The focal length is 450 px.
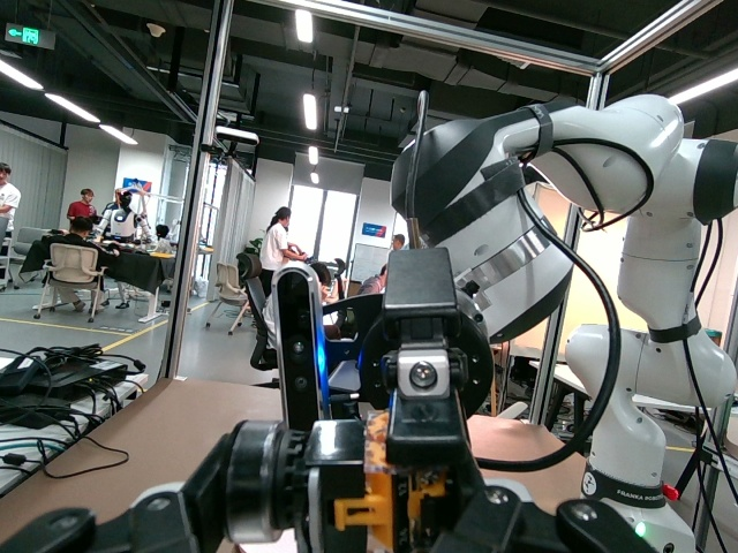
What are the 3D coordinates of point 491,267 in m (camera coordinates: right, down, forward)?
(0.095, -0.011, 0.355)

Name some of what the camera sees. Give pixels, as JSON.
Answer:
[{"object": "switch", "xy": [386, 497]}]

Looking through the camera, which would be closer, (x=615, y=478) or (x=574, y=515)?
(x=574, y=515)

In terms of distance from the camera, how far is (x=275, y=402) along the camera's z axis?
1302 mm

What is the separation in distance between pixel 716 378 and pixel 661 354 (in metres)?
0.077

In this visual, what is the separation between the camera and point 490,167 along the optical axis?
366mm

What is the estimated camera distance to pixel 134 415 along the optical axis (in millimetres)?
1059

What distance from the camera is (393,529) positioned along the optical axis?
92mm

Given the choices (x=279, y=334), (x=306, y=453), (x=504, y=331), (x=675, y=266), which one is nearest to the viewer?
(x=306, y=453)

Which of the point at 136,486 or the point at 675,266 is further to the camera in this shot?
the point at 136,486

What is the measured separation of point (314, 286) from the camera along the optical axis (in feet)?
0.804

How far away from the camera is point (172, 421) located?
1064mm

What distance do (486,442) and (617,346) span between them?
977 millimetres

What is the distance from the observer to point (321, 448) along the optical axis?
148 mm

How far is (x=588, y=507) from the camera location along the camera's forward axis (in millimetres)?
98

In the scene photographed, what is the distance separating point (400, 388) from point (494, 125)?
30.4 centimetres

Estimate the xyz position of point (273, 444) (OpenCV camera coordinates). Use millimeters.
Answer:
(-35, 57, 157)

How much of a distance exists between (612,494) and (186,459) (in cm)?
79.9
